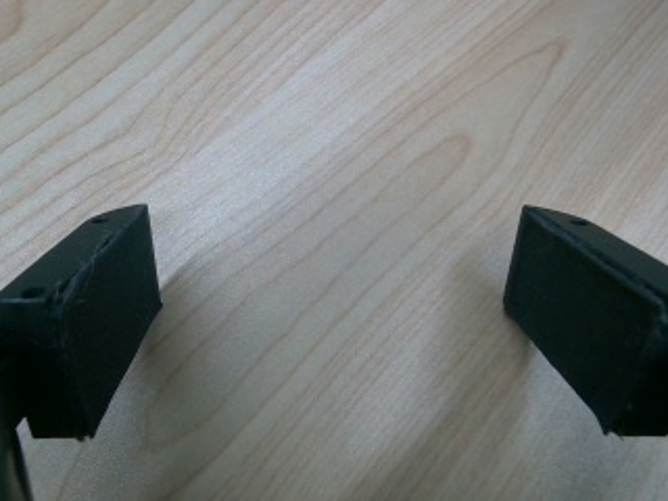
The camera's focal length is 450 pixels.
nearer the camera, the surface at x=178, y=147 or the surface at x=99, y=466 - the surface at x=99, y=466
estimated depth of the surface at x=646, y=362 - 7 cm
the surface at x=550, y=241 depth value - 9 cm
